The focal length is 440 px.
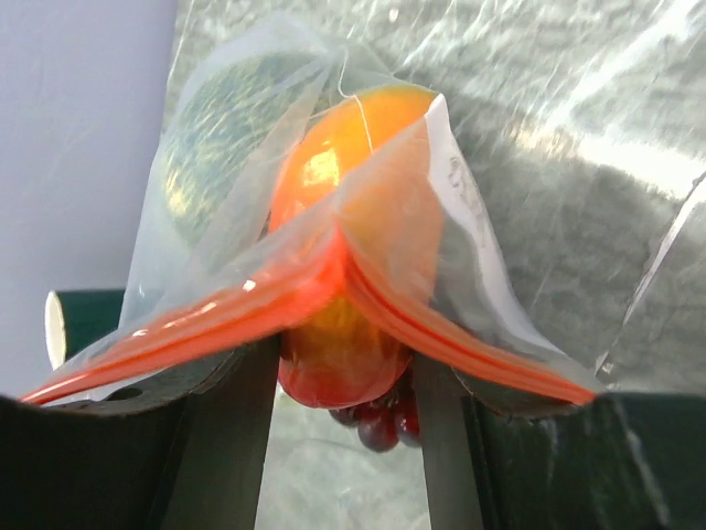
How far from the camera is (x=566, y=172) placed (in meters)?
0.188

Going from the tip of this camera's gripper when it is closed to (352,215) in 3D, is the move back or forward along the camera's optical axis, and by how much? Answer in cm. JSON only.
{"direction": "back", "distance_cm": 3.4}

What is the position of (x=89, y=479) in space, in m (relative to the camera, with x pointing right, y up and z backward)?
(-0.031, -0.025, -0.049)

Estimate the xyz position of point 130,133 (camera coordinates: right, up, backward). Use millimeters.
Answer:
(-278, 156, -517)

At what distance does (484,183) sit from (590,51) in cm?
7.0

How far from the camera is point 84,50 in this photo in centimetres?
45.6

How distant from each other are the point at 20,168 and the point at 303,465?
43.5cm

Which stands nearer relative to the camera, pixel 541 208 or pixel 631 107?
pixel 631 107

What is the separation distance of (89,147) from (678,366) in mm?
575

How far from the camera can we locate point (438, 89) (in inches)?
9.16

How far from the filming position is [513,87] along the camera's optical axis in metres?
0.203

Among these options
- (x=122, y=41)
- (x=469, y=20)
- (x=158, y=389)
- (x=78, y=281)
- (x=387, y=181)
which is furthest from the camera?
(x=78, y=281)

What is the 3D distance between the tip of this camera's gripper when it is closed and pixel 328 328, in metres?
0.026

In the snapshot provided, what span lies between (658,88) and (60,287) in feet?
2.073

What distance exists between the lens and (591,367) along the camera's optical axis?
18.4cm

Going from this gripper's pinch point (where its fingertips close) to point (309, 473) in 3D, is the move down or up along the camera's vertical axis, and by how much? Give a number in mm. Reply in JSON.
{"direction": "down", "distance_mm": 142}

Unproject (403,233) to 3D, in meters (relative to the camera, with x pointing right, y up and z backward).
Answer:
(0.012, 0.008, -0.121)

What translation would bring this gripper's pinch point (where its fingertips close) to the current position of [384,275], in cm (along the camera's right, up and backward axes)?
(1.2, 1.5, 3.0)

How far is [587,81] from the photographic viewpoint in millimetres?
181

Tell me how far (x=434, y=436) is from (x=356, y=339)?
37 millimetres

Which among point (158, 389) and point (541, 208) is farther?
point (541, 208)

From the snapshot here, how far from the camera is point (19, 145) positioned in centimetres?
45.4

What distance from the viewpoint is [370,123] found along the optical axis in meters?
0.124

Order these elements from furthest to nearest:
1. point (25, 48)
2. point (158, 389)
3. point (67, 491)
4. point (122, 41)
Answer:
1. point (122, 41)
2. point (25, 48)
3. point (158, 389)
4. point (67, 491)

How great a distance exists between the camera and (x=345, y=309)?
0.400 feet

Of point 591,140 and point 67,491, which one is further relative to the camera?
point 591,140

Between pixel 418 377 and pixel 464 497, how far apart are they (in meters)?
0.051
